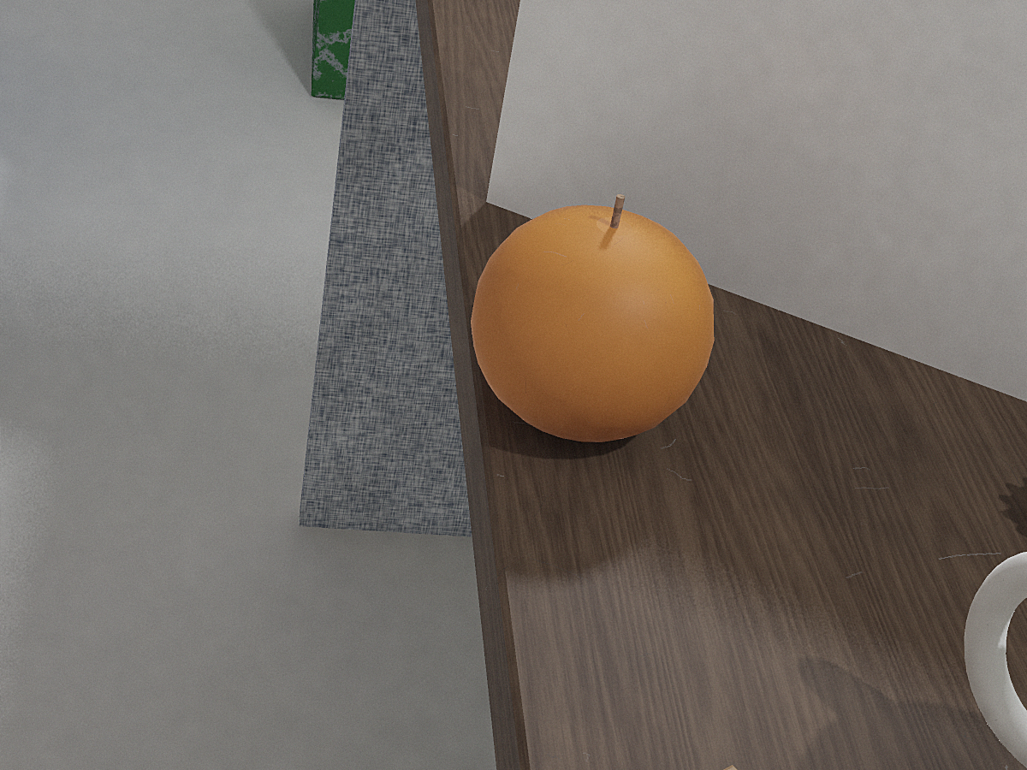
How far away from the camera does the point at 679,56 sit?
0.560 metres

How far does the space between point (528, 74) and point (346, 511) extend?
3.252 feet

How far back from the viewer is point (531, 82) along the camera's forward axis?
1.935ft

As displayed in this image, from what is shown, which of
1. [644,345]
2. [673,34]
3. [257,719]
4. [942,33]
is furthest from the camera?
[257,719]

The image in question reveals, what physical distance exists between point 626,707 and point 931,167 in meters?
0.229

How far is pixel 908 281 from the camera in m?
0.564

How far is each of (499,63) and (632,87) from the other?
16.8 centimetres

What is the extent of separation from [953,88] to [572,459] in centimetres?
17.5

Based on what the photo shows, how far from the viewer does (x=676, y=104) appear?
0.570m

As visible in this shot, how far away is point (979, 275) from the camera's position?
0.552 meters

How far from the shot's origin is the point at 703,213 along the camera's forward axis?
585mm

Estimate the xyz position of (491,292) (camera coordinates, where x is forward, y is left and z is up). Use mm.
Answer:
(479, 6, 27)

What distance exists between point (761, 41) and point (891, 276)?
0.309 feet

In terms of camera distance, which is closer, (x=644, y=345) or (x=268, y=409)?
(x=644, y=345)

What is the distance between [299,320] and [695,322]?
138.7 cm

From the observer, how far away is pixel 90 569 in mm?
1451

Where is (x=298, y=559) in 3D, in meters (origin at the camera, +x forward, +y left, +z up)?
(1.505, 0.200, -0.163)

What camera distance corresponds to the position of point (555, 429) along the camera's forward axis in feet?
1.590

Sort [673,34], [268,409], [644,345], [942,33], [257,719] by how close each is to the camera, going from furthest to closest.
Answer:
[268,409], [257,719], [673,34], [942,33], [644,345]

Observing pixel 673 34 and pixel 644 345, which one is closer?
pixel 644 345

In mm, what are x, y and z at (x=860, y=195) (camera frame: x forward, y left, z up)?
(557, -119, 65)

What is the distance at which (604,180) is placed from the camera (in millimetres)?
596

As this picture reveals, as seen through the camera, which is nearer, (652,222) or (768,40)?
(652,222)
